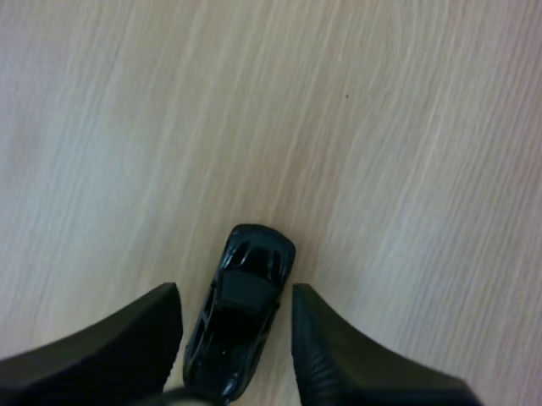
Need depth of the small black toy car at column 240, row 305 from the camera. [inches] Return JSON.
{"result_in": 4.7}
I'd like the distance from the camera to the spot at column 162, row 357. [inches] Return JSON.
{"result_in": 4.0}
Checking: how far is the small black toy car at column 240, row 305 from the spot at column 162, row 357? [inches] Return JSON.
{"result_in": 1.2}
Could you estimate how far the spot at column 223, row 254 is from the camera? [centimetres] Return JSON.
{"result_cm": 12.8}
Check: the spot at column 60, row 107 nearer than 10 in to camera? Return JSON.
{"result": true}
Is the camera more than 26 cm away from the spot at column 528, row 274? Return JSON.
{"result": false}
